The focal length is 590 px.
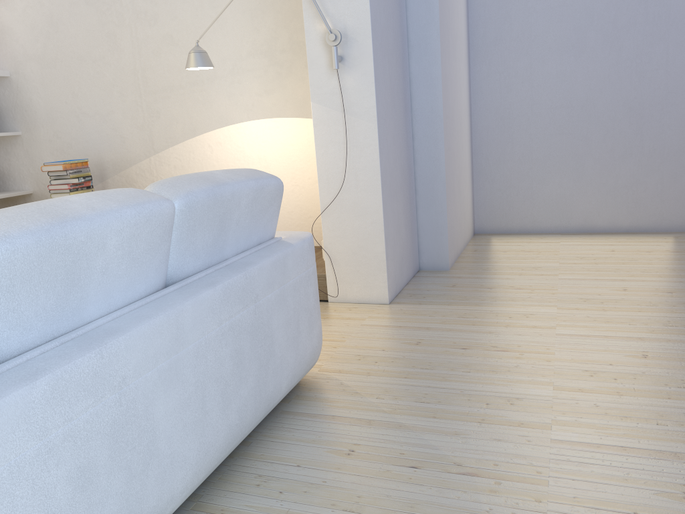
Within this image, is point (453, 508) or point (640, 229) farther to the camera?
point (640, 229)

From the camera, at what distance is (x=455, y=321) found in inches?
112

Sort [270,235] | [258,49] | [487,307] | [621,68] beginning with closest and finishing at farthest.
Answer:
[270,235], [487,307], [258,49], [621,68]

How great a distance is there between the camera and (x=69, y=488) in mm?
1132

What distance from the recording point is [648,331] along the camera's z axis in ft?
8.33

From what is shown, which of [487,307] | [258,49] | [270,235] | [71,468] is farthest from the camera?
[258,49]

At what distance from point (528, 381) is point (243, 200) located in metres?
1.21

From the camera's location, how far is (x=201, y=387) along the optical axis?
1536mm

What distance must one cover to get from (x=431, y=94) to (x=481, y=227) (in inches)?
61.8

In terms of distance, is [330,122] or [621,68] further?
[621,68]

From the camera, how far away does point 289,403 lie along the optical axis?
7.03 ft

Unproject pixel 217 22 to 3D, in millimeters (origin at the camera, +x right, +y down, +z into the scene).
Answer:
(-822, -1544, 3907)

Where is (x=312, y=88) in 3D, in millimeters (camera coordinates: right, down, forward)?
(-153, -864, 3048)

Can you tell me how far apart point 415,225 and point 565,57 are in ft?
5.92

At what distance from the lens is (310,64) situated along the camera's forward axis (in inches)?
119

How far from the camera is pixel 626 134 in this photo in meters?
4.30

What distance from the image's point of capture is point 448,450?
5.79 ft

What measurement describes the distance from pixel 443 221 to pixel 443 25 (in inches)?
46.5

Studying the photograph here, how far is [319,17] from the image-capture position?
295cm

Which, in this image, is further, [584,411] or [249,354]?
[584,411]

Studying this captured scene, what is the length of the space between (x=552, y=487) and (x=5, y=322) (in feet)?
4.45

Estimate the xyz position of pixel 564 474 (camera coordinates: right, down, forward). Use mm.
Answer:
(602, 589, 1609)

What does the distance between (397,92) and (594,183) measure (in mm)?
1980
